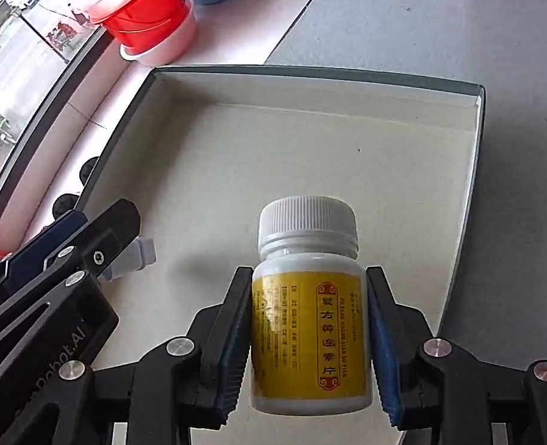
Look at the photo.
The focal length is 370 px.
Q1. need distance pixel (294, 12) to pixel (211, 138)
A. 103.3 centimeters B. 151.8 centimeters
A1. A

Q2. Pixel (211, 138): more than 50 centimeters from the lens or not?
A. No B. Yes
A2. A

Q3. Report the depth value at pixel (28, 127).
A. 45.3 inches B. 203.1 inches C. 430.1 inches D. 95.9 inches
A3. A

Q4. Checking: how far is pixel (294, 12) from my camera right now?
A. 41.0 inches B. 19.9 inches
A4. A

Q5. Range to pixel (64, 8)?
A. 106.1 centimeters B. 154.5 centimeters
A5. A

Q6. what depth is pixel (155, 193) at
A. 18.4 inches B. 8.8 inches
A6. B

